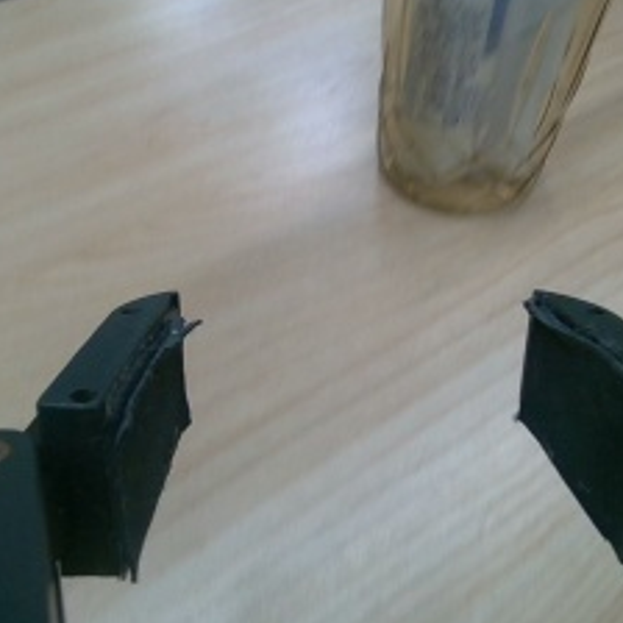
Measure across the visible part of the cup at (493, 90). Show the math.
True span ≈ 7.3 cm
Opposite edges: (379, 90), (577, 90)
Apparent span = 577 − 379 = 198 px
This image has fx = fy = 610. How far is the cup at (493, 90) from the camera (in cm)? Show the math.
Depth = focal length × true span ÷ apparent span = 610 × 7.3 ÷ 198 = 22.5 cm
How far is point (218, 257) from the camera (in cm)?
24.0
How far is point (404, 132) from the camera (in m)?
0.241
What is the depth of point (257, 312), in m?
0.223
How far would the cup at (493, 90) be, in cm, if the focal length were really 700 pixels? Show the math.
Depth = focal length × true span ÷ apparent span = 700 × 7.3 ÷ 198 = 25.8 cm
